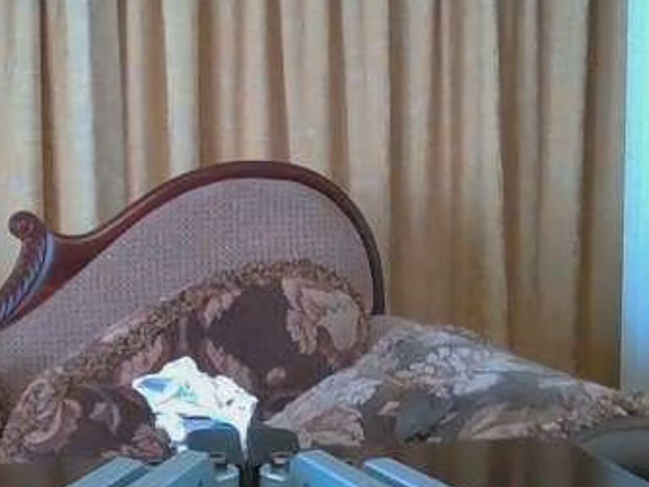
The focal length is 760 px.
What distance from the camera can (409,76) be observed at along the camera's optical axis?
2.397m

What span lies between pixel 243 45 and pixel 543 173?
1037 mm

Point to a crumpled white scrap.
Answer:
(197,392)

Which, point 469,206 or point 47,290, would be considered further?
point 469,206

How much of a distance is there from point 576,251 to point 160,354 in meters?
1.598

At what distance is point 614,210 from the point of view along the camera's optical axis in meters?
2.579

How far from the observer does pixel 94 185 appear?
2.074 meters

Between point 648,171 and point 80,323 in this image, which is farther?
point 648,171

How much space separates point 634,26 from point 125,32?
1.345 meters

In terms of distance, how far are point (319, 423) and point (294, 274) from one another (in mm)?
396

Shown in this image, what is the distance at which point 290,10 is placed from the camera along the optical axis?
2.295 meters

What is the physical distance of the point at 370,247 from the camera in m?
1.797

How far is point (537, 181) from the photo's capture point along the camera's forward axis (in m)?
2.564

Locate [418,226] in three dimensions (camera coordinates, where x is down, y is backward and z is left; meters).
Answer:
(-0.053, -2.435, -0.283)

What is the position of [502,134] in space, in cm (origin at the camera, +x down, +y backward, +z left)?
(-33.0, -243.9, -53.0)

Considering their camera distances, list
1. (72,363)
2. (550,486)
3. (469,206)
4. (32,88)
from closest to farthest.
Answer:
(550,486), (72,363), (32,88), (469,206)

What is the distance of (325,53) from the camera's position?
7.643ft

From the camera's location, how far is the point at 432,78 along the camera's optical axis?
2.430 m
